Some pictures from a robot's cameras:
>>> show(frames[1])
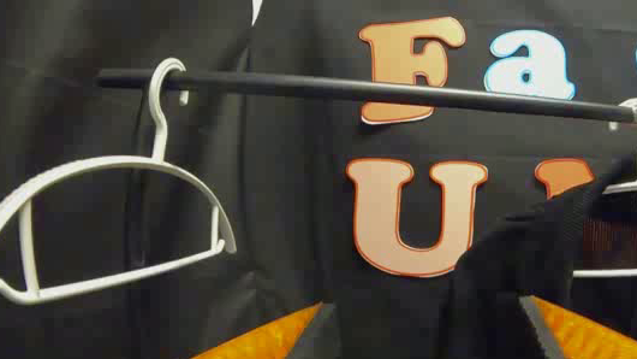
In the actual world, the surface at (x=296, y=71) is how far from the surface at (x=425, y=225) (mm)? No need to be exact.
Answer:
567 mm.
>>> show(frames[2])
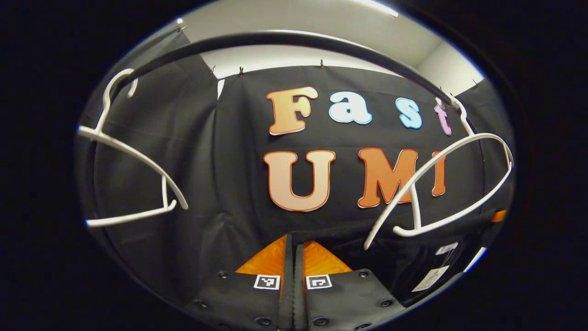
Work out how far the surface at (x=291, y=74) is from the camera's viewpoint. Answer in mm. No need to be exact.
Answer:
801 mm.
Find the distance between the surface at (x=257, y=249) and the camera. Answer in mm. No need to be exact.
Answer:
653 mm.
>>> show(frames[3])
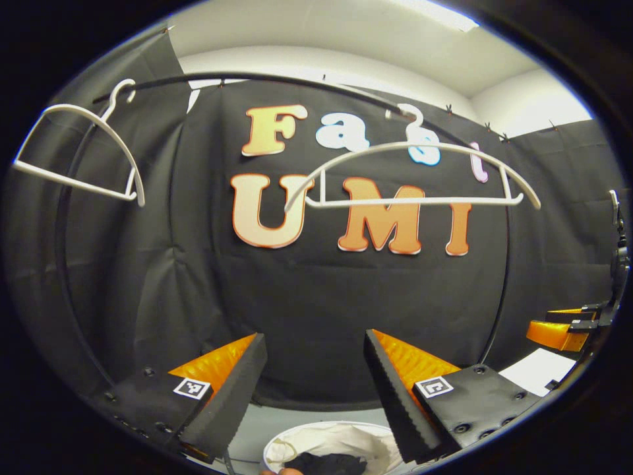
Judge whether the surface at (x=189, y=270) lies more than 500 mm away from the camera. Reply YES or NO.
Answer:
YES.
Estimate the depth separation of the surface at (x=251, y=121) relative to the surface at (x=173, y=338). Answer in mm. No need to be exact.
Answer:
230 mm.
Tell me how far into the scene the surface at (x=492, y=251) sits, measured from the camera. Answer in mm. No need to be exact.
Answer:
706 mm.
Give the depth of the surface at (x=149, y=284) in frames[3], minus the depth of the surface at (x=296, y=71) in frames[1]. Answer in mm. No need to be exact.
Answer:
-455 mm.
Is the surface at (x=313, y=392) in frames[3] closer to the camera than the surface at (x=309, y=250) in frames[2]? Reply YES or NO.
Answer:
NO.
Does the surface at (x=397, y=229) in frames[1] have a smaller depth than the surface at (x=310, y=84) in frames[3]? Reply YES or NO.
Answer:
NO.
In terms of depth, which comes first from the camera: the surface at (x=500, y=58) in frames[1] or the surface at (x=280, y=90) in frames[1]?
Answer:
The surface at (x=280, y=90) in frames[1].
